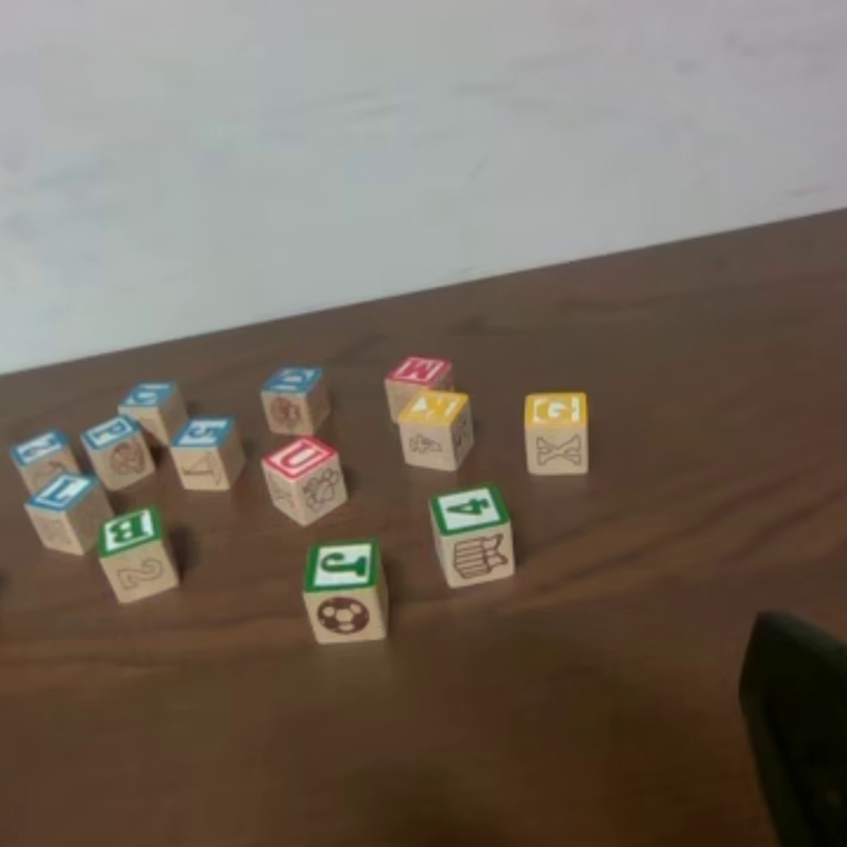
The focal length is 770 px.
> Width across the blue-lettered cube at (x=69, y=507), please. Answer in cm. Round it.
approx. 4 centimeters
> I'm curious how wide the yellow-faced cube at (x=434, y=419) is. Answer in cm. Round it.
approx. 4 centimeters
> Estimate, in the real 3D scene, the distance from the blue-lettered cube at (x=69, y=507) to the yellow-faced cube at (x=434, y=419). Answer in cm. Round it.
approx. 19 centimeters
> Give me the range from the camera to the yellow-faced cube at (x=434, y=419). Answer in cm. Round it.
approx. 40 centimeters
